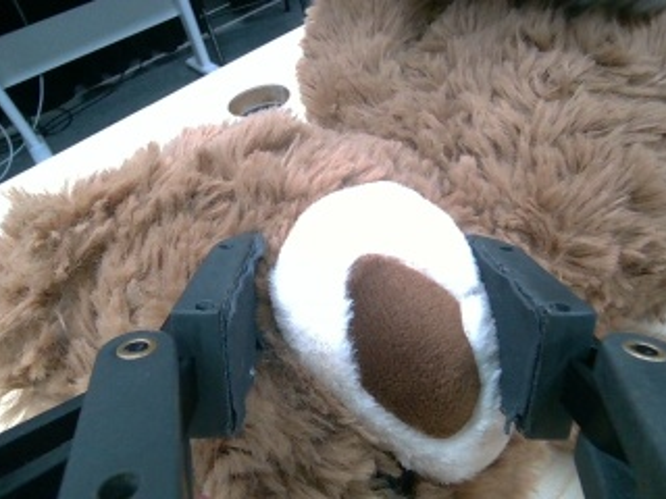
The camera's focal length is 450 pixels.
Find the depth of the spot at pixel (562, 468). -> 13.1 centimeters.
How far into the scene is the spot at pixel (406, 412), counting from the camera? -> 8.6 centimeters.
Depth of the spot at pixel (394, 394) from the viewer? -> 8.6 centimeters.
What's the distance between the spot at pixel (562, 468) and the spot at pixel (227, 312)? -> 11.5 centimeters.
